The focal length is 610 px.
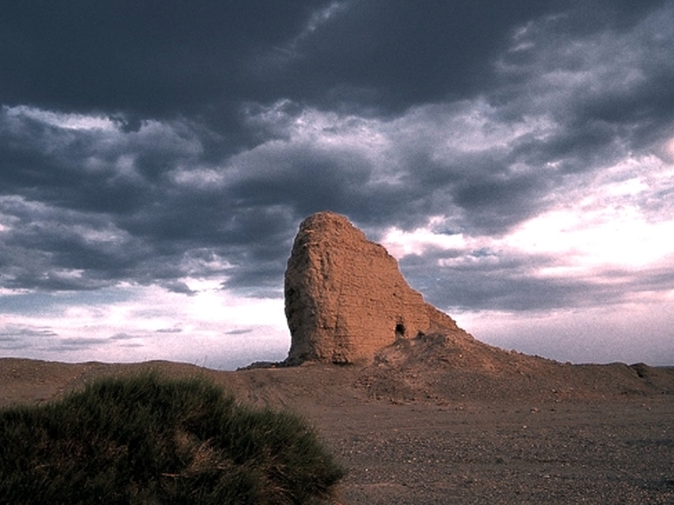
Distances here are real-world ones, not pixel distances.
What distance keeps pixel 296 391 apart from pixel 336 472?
15.5m

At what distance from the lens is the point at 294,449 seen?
718cm

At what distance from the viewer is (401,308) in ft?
94.5

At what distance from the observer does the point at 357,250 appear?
88.6 ft

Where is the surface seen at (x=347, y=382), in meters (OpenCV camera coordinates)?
(0.41, 5.27, 24.20)

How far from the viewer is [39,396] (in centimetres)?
2073

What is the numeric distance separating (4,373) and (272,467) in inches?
817

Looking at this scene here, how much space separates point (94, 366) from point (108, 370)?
203cm

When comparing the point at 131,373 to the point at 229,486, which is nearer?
the point at 229,486

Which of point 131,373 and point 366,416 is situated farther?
point 366,416

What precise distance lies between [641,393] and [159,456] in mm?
25107

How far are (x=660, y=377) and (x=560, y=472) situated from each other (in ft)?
73.3

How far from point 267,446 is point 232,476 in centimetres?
93

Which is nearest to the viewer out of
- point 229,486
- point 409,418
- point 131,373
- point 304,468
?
point 229,486

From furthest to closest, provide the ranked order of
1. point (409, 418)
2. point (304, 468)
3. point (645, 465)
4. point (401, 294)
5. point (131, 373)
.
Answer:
1. point (401, 294)
2. point (409, 418)
3. point (645, 465)
4. point (131, 373)
5. point (304, 468)

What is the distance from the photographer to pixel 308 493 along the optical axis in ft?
22.6

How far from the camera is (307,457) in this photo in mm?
7218

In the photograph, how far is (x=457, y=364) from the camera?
25.1 metres

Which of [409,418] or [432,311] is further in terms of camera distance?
[432,311]

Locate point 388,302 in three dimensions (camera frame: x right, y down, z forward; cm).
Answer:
(238, 235, 2795)

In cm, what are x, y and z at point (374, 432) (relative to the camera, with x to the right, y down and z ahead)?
(102, 488, 1622)

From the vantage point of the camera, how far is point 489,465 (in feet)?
37.1

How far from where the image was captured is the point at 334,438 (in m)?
15.2
